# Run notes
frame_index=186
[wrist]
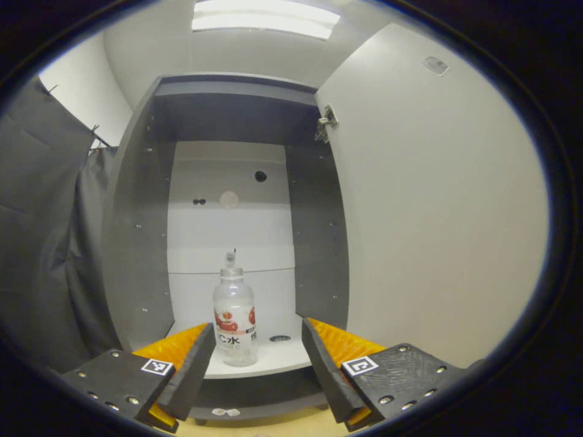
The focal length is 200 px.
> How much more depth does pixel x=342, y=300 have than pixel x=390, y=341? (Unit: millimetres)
Seen from the camera, pixel x=342, y=300 lies further off than pixel x=390, y=341 by about 136mm.
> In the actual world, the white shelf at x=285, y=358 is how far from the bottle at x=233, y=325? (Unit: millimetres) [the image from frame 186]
The white shelf at x=285, y=358 and the bottle at x=233, y=325 sit about 143mm from each other.
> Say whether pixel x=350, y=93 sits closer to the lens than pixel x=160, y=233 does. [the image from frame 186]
yes
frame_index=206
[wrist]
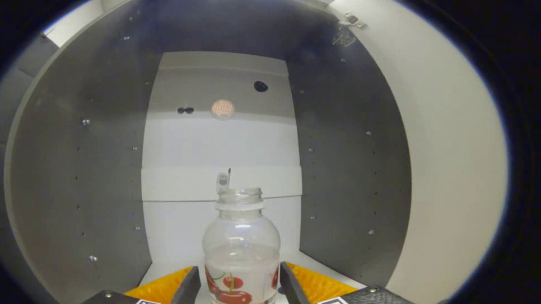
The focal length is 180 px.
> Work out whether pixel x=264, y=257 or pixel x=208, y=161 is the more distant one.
Comparing pixel x=208, y=161 and pixel x=264, y=257, the more distant object is pixel x=208, y=161.
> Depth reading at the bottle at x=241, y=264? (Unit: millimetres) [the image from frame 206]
Along the camera's viewing axis, the bottle at x=241, y=264 is 99mm out.
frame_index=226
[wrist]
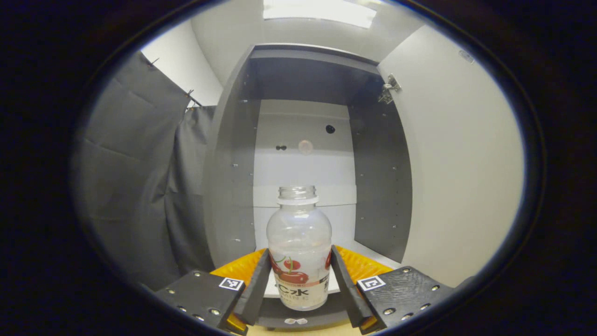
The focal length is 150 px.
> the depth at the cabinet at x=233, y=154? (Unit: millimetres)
The camera's distance to the cabinet at x=233, y=154 comes out to 274mm.
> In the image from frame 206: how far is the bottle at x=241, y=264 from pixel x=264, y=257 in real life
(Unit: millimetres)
The distance of pixel x=264, y=257 from the bottle at x=241, y=264 is about 18mm.
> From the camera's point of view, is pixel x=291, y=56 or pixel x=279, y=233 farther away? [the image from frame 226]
Out of pixel x=279, y=233 and pixel x=291, y=56, the one further from the camera is pixel x=291, y=56.
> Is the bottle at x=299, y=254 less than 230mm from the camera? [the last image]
yes
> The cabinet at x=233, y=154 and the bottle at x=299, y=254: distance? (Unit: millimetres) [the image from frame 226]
The bottle at x=299, y=254 lies at a distance from the cabinet at x=233, y=154 of about 242mm.
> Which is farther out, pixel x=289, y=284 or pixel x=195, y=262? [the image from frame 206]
Given pixel x=289, y=284 and pixel x=195, y=262, the farther one from the lens is pixel x=195, y=262.
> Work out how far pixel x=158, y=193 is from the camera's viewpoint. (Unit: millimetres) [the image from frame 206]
Seen from the camera, pixel x=158, y=193 lies at a depth of 301mm.
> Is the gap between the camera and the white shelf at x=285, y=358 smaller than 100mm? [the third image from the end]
no
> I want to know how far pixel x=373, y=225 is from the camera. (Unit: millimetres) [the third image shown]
The distance from the camera to pixel x=373, y=225 is 372mm.
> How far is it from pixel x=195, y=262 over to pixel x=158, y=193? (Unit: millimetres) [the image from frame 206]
The distance separating pixel x=195, y=262 and pixel x=158, y=193 is roughly 193mm.
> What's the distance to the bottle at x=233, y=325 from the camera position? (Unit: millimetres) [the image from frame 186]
Relative to the camera, the bottle at x=233, y=325 sits at a depth of 239mm.
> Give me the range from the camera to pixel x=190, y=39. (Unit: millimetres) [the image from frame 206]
From the look of it, pixel x=190, y=39 is 358mm from the camera.
